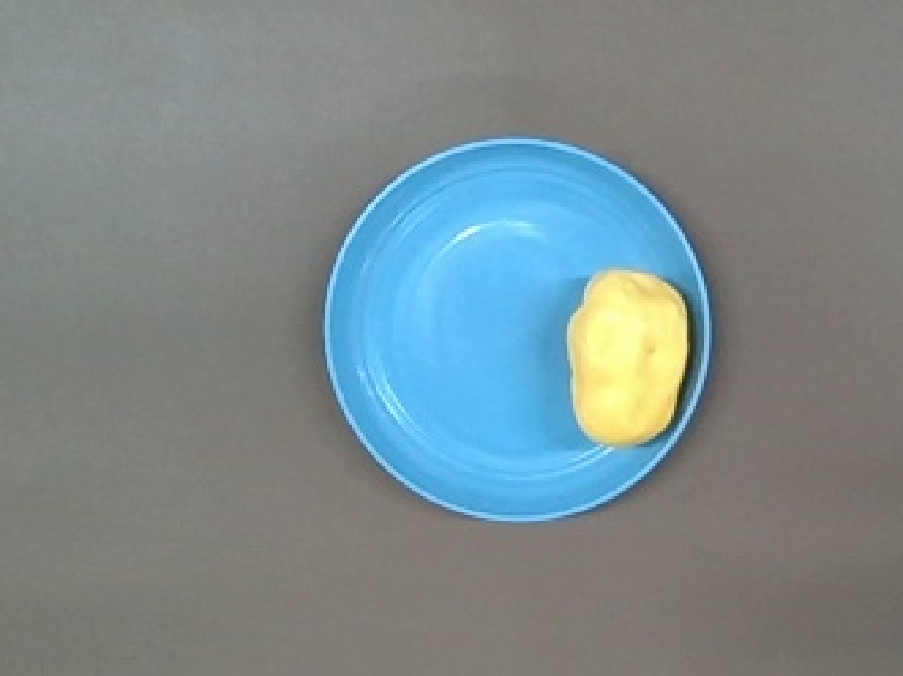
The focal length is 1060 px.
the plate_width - 7.9 inches
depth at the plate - 22.0 inches
